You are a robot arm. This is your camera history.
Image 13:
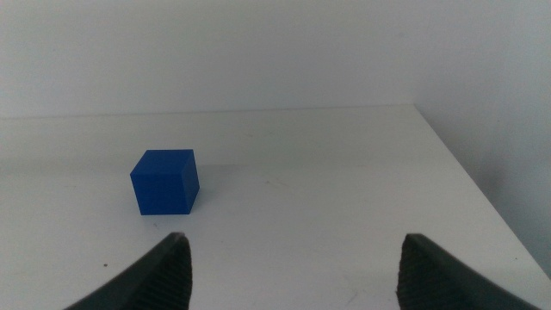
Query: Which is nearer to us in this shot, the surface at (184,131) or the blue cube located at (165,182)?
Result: the blue cube located at (165,182)
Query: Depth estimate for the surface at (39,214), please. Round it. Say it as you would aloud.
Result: seventeen inches
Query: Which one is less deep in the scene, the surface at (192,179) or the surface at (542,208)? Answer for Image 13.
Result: the surface at (192,179)
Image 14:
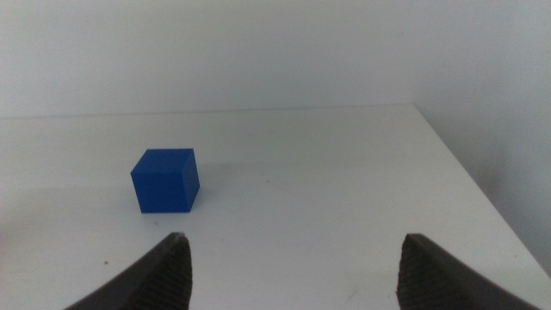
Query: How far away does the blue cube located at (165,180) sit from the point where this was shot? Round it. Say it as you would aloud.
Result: fifteen inches
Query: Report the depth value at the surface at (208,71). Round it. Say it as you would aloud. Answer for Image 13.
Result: twenty-five inches
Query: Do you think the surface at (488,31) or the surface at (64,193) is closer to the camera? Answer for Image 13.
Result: the surface at (64,193)
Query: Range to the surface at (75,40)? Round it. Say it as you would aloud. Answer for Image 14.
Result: twenty-four inches
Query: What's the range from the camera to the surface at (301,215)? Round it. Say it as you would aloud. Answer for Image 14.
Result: sixteen inches
